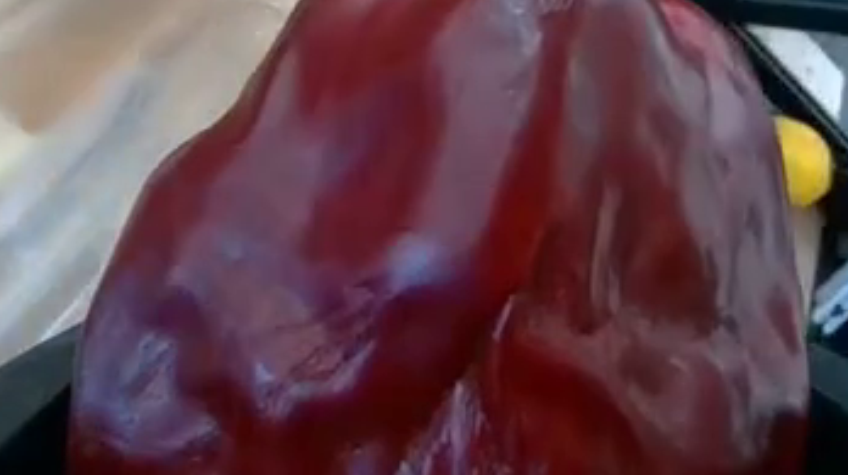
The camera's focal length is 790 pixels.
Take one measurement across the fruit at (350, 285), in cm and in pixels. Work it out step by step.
Real size: about 6.9 cm
Edges: (101, 285), (800, 285)
Apparent size = 800 - 101 = 699 px
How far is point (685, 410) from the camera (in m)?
0.066
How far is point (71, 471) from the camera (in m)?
0.072
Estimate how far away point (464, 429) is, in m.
0.063
